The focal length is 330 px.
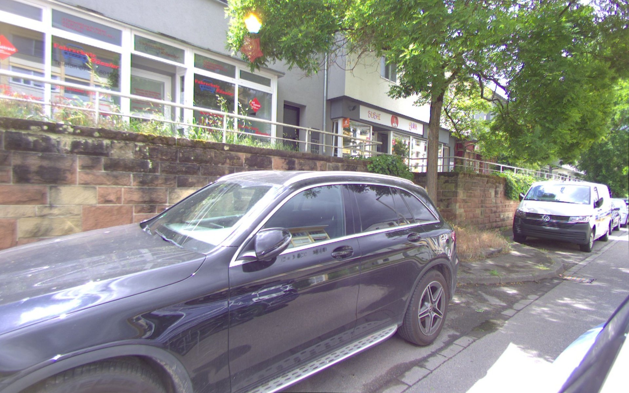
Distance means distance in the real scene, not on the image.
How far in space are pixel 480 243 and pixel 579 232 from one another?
412cm

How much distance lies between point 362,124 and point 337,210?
1152 cm

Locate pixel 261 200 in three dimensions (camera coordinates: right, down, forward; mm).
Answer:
(-338, 52, 2258)

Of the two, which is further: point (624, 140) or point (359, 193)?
point (624, 140)

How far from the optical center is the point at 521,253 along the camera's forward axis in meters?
7.15

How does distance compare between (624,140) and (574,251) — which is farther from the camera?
(624,140)

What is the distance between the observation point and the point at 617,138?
2633 centimetres

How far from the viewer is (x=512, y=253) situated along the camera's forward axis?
7054 mm

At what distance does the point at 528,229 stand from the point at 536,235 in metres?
0.34

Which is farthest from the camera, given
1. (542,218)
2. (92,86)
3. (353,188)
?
(542,218)

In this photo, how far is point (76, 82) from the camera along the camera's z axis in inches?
139

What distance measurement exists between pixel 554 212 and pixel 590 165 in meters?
27.4

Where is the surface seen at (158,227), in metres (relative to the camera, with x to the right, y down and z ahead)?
(-1.21, 0.26, 2.59)

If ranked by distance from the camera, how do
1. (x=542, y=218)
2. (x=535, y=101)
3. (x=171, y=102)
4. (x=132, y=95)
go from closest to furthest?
1. (x=132, y=95)
2. (x=171, y=102)
3. (x=535, y=101)
4. (x=542, y=218)

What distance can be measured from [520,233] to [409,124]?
263 inches

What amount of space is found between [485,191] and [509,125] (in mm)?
2285

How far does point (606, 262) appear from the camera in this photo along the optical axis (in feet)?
23.7

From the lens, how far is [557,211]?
9047 mm

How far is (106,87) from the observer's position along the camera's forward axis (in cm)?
399

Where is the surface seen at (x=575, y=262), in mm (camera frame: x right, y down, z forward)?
(5889, 1486, 7213)

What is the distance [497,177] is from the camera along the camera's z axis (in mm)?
11148

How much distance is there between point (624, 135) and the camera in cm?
2548

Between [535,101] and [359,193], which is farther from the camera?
[535,101]
